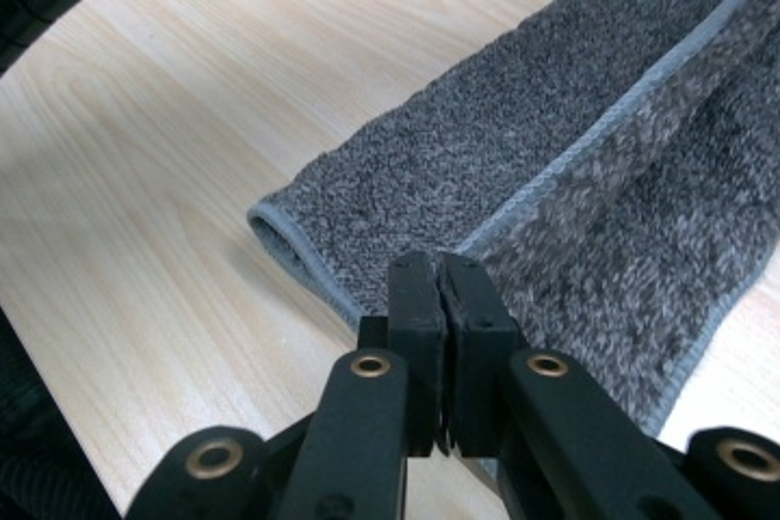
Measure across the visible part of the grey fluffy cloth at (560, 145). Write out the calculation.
Actual span ≈ 14.6 cm
Endpoints: (448, 73), (758, 273)
Apparent span = √((758 − 448)² + (273 − 73)²) = 369 px
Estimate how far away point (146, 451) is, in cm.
13.8
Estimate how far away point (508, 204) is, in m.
0.166
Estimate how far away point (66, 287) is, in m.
0.168
